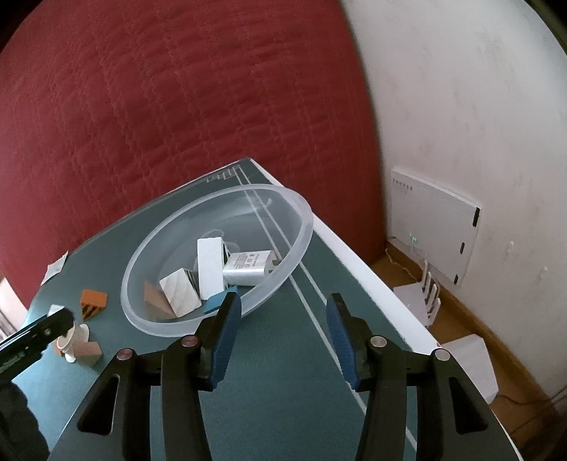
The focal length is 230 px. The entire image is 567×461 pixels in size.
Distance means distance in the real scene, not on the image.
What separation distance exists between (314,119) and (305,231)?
58.5cm

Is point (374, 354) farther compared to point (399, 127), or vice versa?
point (399, 127)

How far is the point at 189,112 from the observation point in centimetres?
51.3

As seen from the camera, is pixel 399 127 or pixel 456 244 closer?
pixel 456 244

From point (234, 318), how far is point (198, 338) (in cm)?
2.4

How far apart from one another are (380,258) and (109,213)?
116.0 centimetres

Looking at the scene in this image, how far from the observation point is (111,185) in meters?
0.500

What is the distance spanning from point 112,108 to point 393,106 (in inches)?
34.20

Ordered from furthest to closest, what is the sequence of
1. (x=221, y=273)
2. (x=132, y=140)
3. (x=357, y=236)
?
(x=357, y=236) → (x=132, y=140) → (x=221, y=273)

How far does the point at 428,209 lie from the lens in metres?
0.675

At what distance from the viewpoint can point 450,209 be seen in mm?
578

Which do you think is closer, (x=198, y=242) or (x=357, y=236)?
(x=198, y=242)

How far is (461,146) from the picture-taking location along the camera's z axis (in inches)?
17.74

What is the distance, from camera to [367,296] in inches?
6.36

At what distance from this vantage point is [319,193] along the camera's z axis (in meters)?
0.769

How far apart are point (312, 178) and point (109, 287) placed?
0.651m

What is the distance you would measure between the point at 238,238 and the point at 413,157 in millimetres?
683

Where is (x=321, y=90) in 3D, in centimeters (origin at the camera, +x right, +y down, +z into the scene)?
(12.0, -44.6, 61.3)

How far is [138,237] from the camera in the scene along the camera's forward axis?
0.367 m

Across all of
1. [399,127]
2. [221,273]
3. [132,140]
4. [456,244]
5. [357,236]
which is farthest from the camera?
[357,236]

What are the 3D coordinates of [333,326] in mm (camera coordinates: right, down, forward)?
(24, 45, 99)

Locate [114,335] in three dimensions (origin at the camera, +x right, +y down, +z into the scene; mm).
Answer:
(-194, 118, 185)

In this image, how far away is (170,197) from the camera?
1.614 feet
